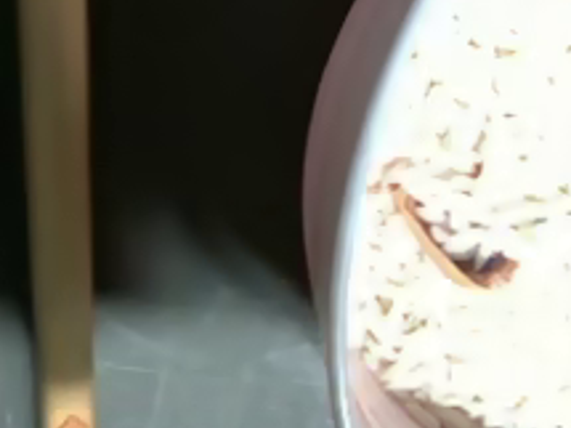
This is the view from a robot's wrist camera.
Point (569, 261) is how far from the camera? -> 13.6 cm.
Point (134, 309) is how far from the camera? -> 12.4 cm.
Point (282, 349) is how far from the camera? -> 13.2 cm.
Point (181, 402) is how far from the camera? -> 13.0 cm.
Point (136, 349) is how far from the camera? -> 12.6 cm.
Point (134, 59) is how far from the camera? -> 11.4 cm.
